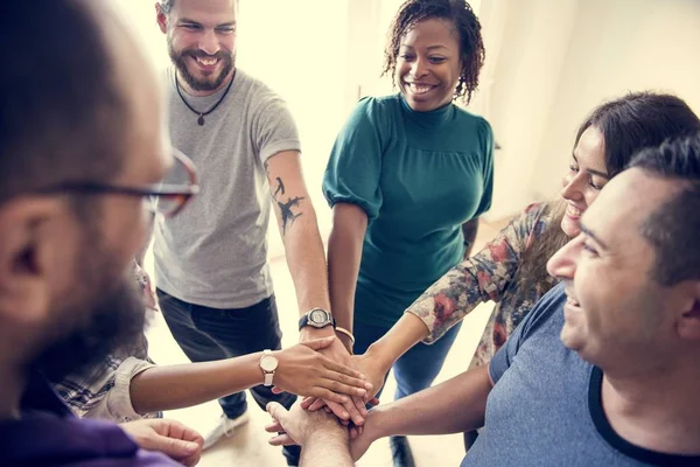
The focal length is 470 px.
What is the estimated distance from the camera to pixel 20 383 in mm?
513

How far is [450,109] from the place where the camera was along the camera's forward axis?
4.95ft

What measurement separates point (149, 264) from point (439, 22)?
6.07ft

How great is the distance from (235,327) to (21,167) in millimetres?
1178

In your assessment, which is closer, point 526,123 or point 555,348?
point 555,348

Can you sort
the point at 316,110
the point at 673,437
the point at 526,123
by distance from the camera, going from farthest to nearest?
the point at 526,123 > the point at 316,110 > the point at 673,437

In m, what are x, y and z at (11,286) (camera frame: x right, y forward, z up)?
(-0.30, 0.42, -0.05)

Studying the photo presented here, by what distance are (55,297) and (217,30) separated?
1.09 m

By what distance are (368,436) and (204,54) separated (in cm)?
109

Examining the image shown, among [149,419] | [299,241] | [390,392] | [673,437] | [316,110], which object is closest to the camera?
[673,437]

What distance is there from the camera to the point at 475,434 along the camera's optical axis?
1.39 m

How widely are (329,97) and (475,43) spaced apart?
1308mm

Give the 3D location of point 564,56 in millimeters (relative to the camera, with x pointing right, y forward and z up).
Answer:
(1437, 3180, 1187)

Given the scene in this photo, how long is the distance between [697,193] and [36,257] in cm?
81

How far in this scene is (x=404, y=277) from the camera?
1.51m

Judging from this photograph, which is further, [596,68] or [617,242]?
[596,68]

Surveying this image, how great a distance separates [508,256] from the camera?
1.18 m

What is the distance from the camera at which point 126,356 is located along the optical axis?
3.38 ft

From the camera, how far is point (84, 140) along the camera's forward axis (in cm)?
43

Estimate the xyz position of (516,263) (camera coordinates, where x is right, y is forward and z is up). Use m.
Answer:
(0.41, 1.17, -0.07)

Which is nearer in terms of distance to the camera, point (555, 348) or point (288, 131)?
point (555, 348)

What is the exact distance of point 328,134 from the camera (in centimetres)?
283

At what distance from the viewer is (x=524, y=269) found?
3.79 ft
